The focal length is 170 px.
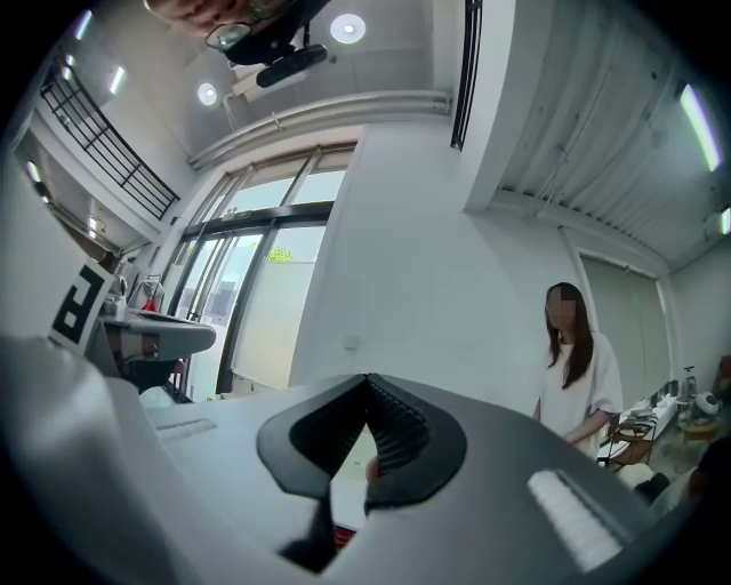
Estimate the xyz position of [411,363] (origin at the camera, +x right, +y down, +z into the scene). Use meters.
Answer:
(0.255, 0.446, 0.953)

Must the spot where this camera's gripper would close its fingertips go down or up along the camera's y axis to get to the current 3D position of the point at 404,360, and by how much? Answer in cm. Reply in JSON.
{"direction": "down", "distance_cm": 37.6}

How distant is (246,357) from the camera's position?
1.462 m

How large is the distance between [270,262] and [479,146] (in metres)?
2.256

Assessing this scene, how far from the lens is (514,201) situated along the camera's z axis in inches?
45.62

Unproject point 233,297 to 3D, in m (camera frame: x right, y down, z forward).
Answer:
(-1.570, 0.111, 1.713)

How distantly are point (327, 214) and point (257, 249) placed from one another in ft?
3.122

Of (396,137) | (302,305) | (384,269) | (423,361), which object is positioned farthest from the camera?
(396,137)

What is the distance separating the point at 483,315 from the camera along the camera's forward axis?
38.84 inches

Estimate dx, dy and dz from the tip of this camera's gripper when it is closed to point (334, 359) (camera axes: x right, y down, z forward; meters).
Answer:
(-0.208, 0.393, 0.919)

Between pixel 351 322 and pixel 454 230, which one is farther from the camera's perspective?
pixel 454 230

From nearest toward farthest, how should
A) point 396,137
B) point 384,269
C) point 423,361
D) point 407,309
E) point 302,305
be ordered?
point 423,361 < point 407,309 < point 384,269 < point 302,305 < point 396,137

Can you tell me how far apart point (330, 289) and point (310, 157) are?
290.4 cm

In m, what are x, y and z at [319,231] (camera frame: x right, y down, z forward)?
(-0.574, -0.665, 1.925)

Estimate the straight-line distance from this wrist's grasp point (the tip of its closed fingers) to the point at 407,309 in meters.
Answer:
1.011

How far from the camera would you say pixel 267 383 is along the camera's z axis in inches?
52.65

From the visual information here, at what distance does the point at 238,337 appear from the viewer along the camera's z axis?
5.022 feet

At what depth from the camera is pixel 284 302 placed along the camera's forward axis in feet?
5.286

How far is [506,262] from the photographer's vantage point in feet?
3.586

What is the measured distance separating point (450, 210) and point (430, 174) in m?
0.571

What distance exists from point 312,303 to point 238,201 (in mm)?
3035

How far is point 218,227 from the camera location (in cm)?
221.0

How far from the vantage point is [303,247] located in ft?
6.115

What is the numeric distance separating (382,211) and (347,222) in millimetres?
310

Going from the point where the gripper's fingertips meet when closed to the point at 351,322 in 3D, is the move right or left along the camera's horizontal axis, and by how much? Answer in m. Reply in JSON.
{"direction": "left", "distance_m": 0.104}

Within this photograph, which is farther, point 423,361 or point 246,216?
point 246,216
